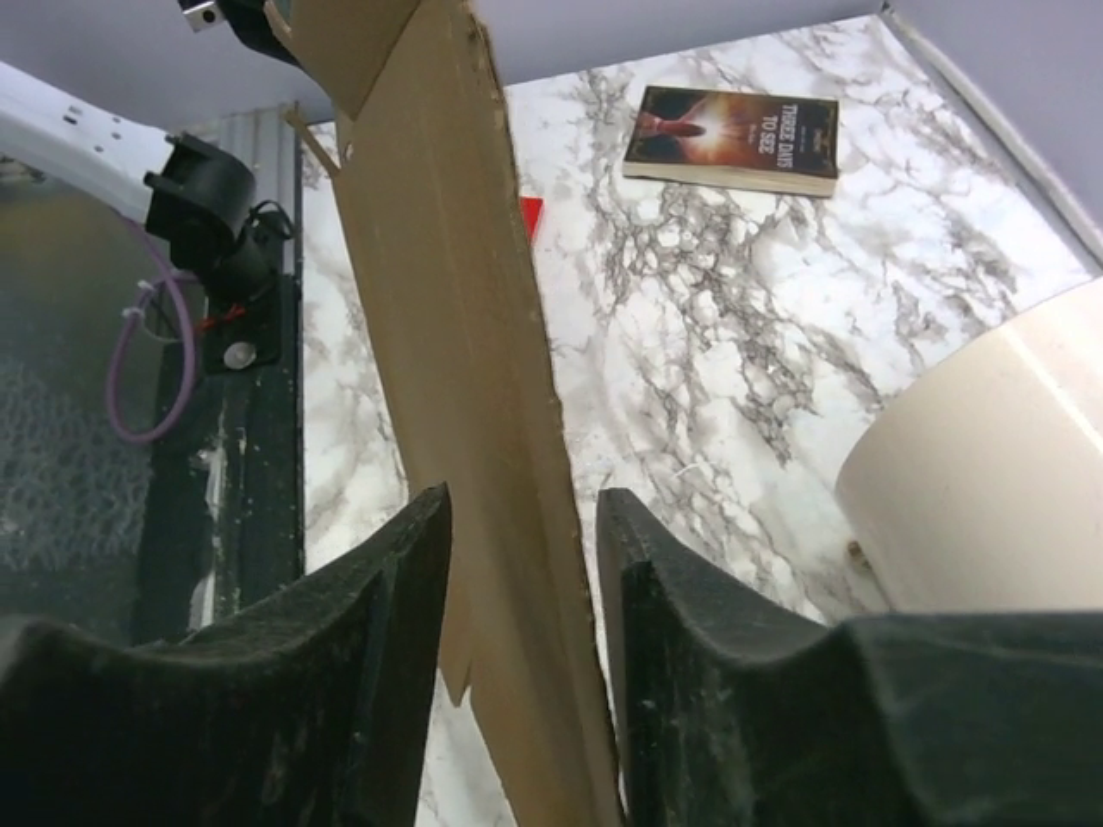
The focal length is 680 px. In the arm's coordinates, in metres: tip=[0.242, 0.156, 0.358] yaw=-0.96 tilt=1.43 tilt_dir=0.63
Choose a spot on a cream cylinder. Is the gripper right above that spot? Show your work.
Cream cylinder: pixel (971, 490)
Where the gripper would land: (578, 719)
Offset right in the picture: about 0.183 m
Offset up in the picture: about 0.064 m
Picture right, in the arm's axes = (cos(yaw), sin(yaw)) = (cos(-0.96), sin(-0.96)) = (0.574, -0.819)
Picture up, in the arm's axes = (-sin(yaw), cos(yaw)) = (0.819, 0.574)
Move = offset right * picture right + offset up * picture up = 0.183 * (0.574, -0.819) + 0.064 * (0.819, 0.574) = (0.157, -0.113) m
New position = tip + move = (0.242, 0.156) + (0.157, -0.113) = (0.399, 0.043) m
Distance to move = sqrt(0.157^2 + (-0.113)^2) = 0.193 m
Lined up (within 0.02 m)? 0.193 >= 0.02, so no
